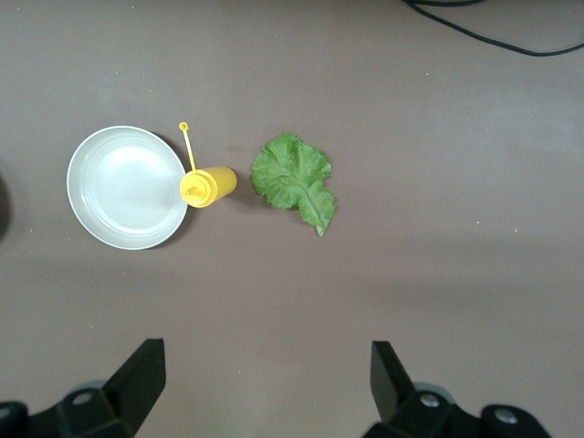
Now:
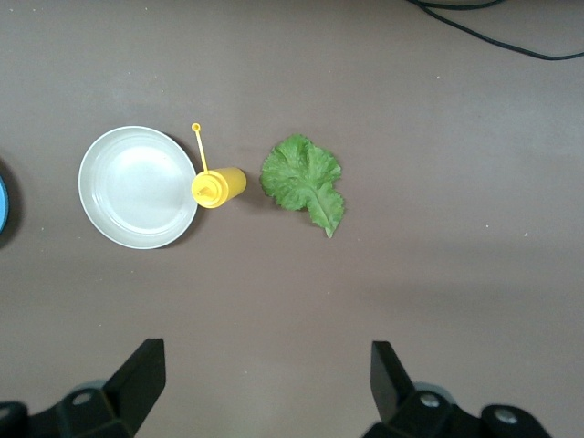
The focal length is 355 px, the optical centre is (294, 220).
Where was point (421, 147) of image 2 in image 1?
[410, 144]
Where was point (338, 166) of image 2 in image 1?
[328, 164]
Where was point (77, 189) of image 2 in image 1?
[65, 190]
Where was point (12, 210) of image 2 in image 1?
[1, 212]
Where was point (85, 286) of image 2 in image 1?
[75, 287]
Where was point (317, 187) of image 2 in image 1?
[307, 185]
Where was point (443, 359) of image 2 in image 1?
[435, 355]
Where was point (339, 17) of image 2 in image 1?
[328, 15]
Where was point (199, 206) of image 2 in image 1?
[189, 206]
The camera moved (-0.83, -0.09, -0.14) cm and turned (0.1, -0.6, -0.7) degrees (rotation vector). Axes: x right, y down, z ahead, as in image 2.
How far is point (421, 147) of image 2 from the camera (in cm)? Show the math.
Match in image 1: (410, 144)
Lens distortion: small
With the camera's turn undone = (410, 144) rotated by (-0.1, 0.6, 0.7) degrees = (415, 146)
Disparity in x = 415 − 421 = -6 px, too small to triangulate
Depth ≈ 55.8 cm
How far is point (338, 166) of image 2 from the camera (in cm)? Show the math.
Match in image 1: (328, 164)
Lens distortion: small
With the camera's turn undone = (328, 164) rotated by (-0.1, 0.6, 0.7) degrees = (332, 165)
Disparity in x = 332 − 338 = -6 px, too small to triangulate
Depth ≈ 56.2 cm
